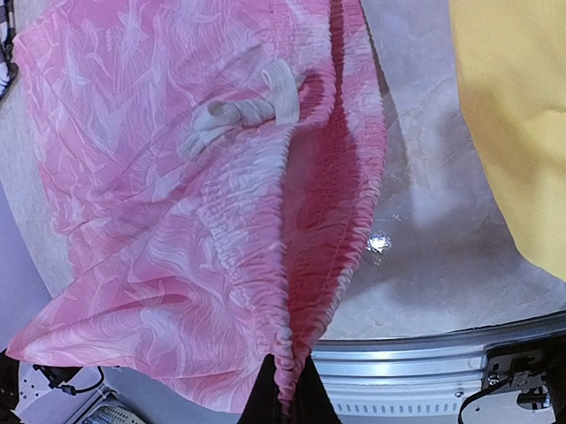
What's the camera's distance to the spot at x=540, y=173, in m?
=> The depth of the spot at x=540, y=173 is 0.092 meters.
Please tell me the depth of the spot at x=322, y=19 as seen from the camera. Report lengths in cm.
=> Measured from the camera, the spot at x=322, y=19 is 17.3 centimeters away.
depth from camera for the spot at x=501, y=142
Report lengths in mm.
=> From the lens, the spot at x=501, y=142 is about 102 millimeters away.
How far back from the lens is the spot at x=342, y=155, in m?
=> The spot at x=342, y=155 lies at roughly 0.178 meters from the camera.
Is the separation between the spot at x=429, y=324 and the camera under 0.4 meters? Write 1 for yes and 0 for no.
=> 1
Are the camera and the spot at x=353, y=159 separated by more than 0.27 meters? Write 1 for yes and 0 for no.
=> 0
